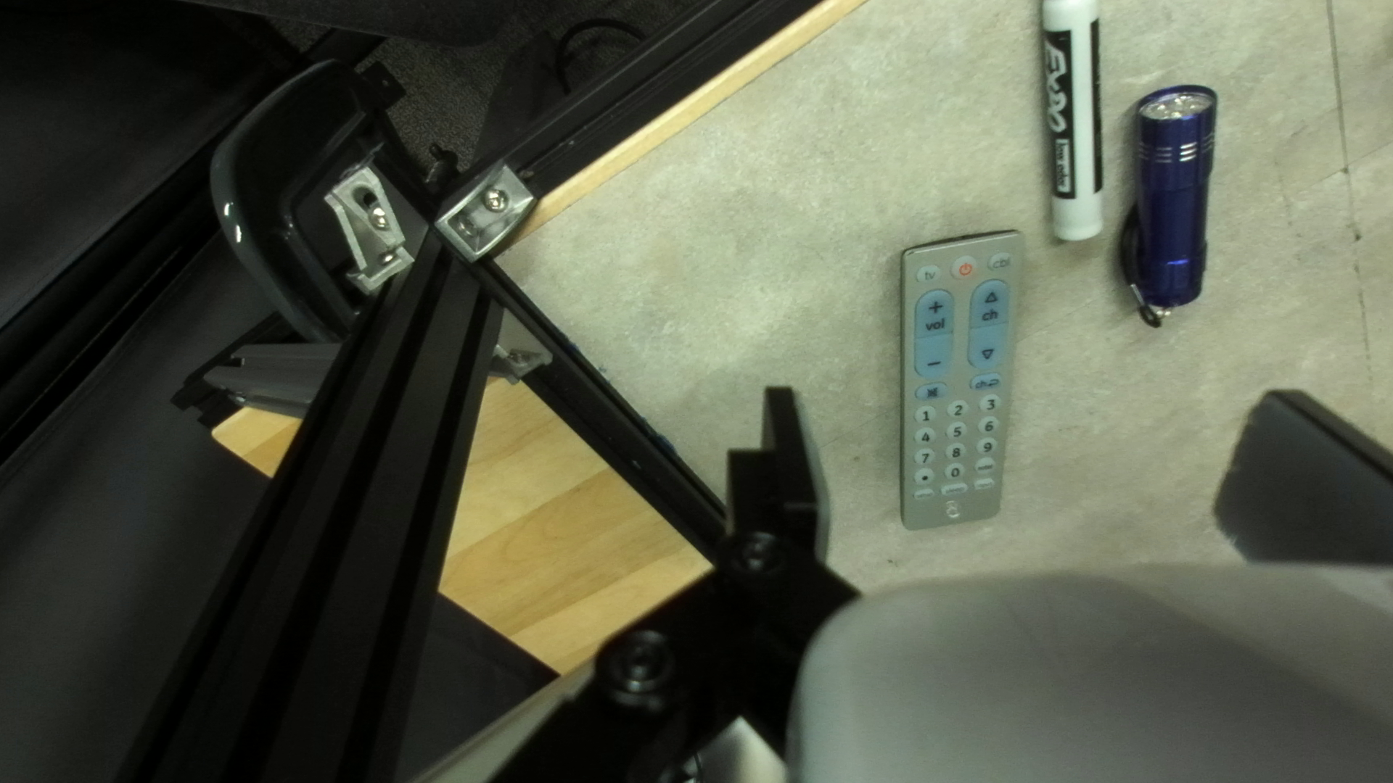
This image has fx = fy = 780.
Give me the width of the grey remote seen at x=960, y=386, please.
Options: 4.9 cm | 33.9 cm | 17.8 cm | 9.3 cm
4.9 cm

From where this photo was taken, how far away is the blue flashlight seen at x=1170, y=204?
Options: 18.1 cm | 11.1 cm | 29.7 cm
29.7 cm

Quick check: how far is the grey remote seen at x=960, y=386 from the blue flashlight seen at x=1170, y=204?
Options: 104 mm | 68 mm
104 mm

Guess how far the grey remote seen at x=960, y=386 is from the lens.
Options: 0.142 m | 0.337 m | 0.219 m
0.337 m

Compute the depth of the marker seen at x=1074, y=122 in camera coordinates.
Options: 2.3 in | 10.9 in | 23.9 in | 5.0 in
10.9 in

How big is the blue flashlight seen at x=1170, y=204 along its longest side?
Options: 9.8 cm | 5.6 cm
9.8 cm

